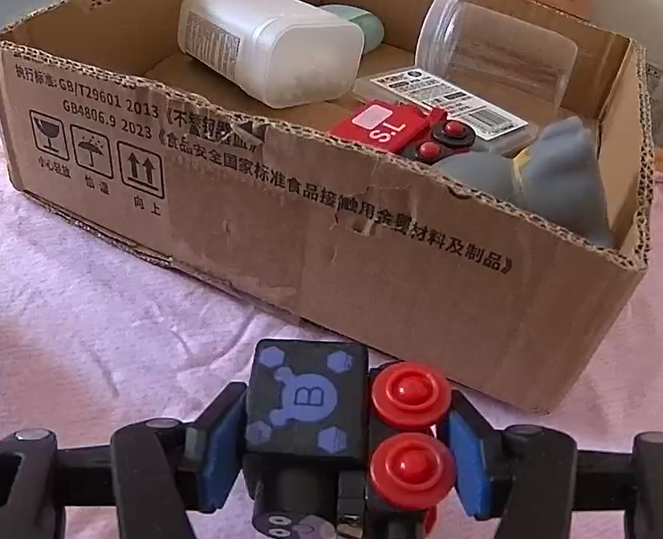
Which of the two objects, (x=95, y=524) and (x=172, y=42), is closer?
(x=95, y=524)

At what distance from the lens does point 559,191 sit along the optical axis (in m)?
0.169

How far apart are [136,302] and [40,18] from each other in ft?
0.428

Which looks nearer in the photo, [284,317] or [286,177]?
[286,177]

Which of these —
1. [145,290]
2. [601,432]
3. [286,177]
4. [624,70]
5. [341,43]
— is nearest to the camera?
[286,177]

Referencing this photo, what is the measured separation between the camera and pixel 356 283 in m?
0.190

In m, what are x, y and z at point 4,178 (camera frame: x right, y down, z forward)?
(-0.160, -0.044, 0.258)

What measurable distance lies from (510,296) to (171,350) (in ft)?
0.380

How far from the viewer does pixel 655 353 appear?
0.761 feet

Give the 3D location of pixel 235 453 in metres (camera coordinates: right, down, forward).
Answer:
(-0.020, 0.038, 0.119)

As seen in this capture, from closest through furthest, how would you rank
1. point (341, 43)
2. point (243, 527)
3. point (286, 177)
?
point (243, 527)
point (286, 177)
point (341, 43)

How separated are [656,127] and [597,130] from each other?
1.057 m

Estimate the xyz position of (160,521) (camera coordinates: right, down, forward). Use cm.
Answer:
(-2.1, 3.1, 6.8)

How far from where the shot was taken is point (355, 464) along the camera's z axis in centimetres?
11.7

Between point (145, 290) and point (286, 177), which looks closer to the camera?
point (286, 177)

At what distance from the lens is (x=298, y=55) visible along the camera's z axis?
269 millimetres

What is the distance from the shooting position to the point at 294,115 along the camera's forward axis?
0.936 feet

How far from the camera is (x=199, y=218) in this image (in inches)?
8.01

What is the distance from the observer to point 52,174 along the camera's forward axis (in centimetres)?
22.7

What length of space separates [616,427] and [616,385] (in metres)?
0.022

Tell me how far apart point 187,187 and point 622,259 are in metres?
0.138

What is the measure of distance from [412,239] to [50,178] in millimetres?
155

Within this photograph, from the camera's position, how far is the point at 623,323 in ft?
0.793
